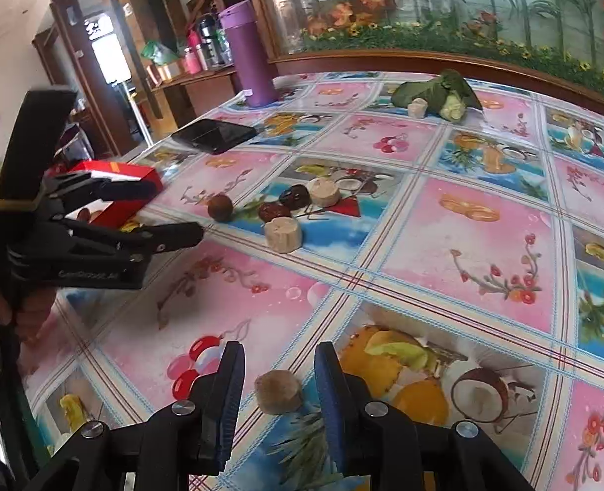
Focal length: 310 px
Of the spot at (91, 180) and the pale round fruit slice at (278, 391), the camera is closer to the pale round fruit slice at (278, 391).
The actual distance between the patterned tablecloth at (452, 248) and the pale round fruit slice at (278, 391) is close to 0.151 meters.
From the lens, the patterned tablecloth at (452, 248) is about 0.199 meters away.
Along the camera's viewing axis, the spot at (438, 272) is 0.186 meters out.
